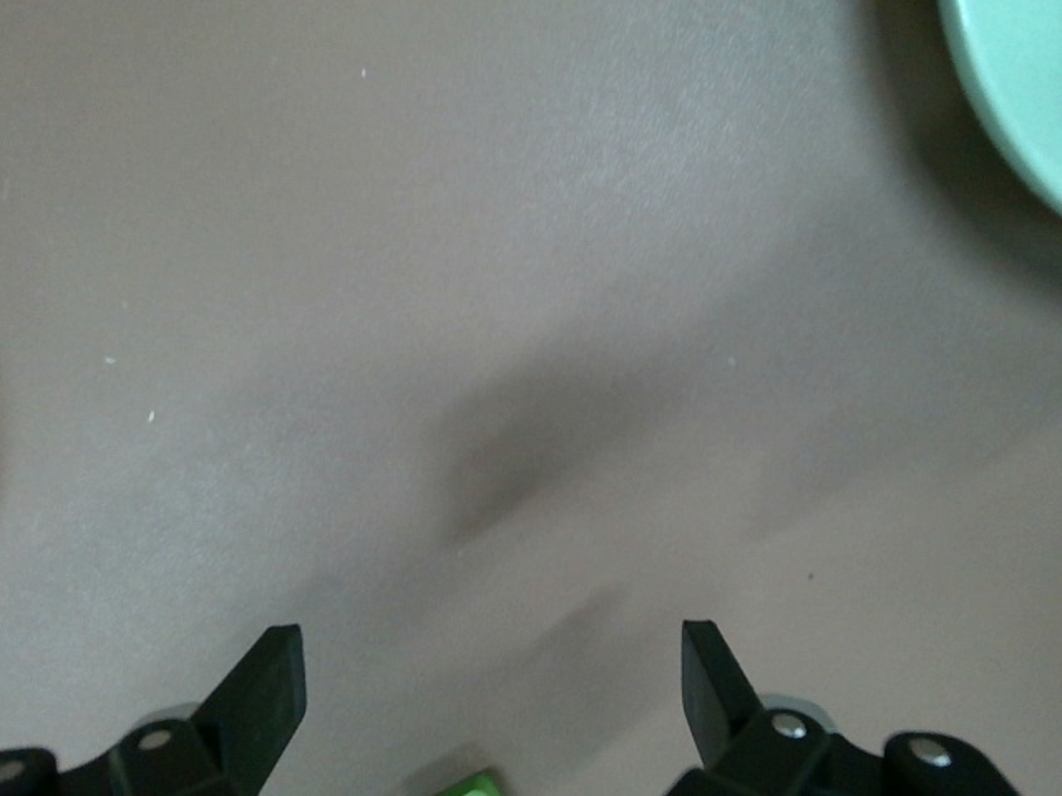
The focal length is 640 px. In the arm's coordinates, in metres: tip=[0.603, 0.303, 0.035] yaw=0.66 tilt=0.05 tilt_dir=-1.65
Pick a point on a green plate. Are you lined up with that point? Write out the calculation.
Green plate: pixel (1004, 42)
Going straight down, the gripper lands at: (503, 571)
Offset right in the image ≈ 0.132 m
Offset up in the image ≈ 0.148 m
Image right, in the arm's axes = (cos(yaw), sin(yaw)) = (cos(0.66), sin(0.66)) = (0.790, 0.613)
Image up, in the arm's axes = (-sin(yaw), cos(yaw)) = (-0.613, 0.790)
Move = offset right × image right + offset up × image up = 0.132 × (0.790, 0.613) + 0.148 × (-0.613, 0.790) = (0.014, 0.198) m
Target = tip + move = (0.603, 0.303) + (0.014, 0.198) = (0.617, 0.501) m
Distance to move = √(0.014² + 0.198²) = 0.198 m
Lined up (within 0.02 m)? 0.198 ≥ 0.02, so no
